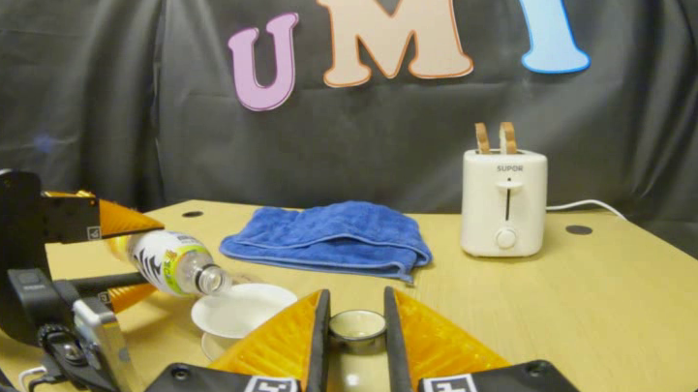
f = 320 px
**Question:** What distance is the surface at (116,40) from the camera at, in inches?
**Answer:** 31.1 inches

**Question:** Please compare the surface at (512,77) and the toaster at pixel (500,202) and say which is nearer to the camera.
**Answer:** The toaster at pixel (500,202)

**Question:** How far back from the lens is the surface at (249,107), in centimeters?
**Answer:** 88.6 centimeters

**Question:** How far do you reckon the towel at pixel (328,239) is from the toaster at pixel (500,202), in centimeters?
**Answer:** 25.6 centimeters

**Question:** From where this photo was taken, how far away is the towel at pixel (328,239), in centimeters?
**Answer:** 46.2 centimeters

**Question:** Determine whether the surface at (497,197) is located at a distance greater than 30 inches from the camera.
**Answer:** No

